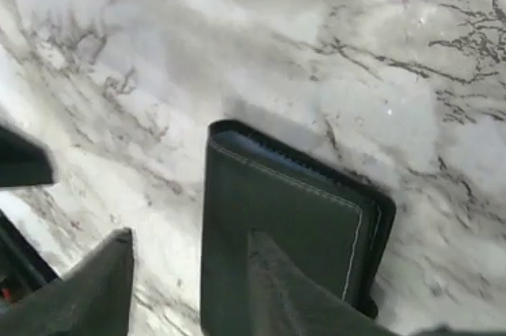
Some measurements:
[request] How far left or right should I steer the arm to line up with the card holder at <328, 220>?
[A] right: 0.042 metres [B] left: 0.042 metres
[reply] [A] right: 0.042 metres
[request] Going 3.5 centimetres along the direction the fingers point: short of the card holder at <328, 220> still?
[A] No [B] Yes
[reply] [A] No
